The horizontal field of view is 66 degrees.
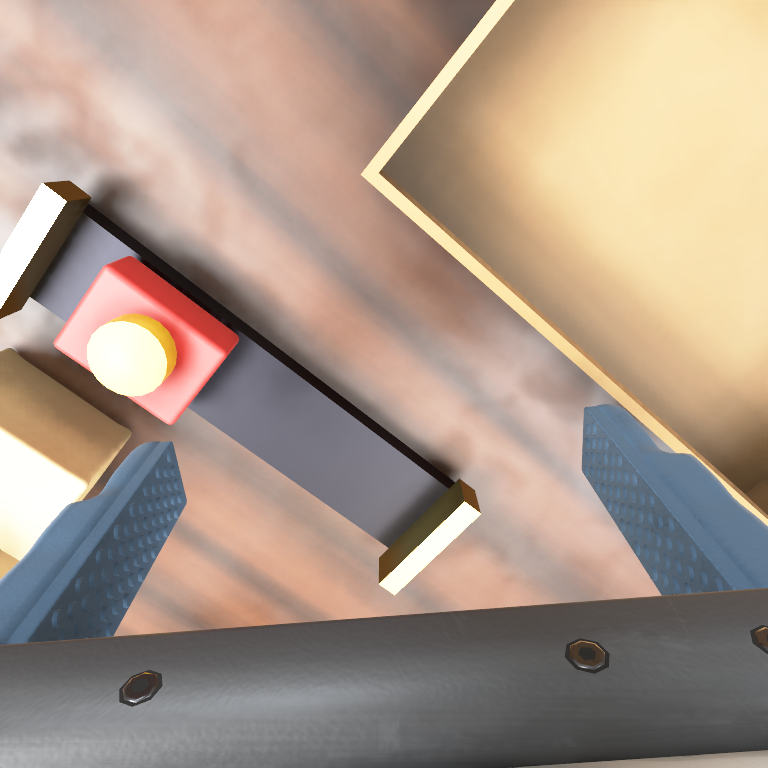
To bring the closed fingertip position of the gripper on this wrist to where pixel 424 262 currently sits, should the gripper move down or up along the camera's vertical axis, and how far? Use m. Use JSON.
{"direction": "up", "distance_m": 0.062}

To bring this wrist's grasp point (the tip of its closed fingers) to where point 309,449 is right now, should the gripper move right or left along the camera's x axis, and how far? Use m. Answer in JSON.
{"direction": "left", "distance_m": 0.027}

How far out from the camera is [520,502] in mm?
241

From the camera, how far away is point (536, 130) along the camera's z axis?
186 millimetres

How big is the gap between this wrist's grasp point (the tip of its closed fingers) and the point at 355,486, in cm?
6.8

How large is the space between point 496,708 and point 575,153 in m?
0.175

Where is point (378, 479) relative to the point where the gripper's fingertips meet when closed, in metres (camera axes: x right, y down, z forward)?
(-0.001, 0.017, 0.063)

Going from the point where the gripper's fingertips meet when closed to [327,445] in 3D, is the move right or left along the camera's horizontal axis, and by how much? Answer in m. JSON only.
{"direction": "left", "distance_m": 0.020}

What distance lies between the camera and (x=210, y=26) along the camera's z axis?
0.590ft

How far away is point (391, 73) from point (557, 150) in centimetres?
5.8

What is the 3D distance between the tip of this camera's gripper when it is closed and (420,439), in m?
0.070

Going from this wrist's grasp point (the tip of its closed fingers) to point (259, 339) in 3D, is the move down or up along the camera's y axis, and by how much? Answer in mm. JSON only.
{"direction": "up", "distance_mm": 36}

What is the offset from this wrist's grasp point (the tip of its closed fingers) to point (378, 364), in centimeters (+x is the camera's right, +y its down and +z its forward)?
(-0.1, -2.7, 5.7)

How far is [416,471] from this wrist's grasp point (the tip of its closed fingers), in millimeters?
65

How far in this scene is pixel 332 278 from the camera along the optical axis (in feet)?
0.682

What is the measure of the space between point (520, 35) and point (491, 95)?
0.018 m

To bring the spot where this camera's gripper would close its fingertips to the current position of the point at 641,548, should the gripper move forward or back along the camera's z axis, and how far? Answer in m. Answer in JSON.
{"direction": "back", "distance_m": 0.038}

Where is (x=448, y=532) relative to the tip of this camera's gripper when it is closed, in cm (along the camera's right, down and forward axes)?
(2.5, 3.5, 5.3)

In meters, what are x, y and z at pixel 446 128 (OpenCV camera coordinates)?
(0.020, -0.081, 0.186)

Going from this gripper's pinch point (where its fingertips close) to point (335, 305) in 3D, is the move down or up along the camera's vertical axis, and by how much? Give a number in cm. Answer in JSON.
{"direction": "up", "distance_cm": 4.8}
